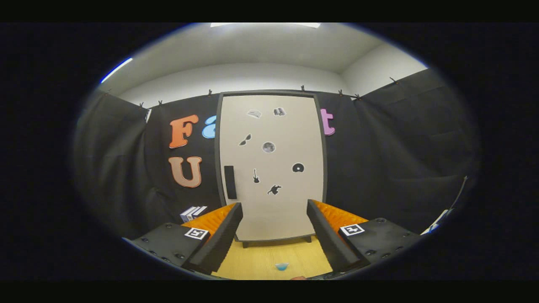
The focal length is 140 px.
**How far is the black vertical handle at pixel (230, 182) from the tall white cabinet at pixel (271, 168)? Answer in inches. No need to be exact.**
6 inches

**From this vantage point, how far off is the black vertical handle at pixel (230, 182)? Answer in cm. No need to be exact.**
46 centimeters

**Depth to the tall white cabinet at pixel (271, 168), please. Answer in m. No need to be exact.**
0.49 meters

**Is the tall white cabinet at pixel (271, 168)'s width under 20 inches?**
yes

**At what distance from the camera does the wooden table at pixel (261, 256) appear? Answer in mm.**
537 millimeters

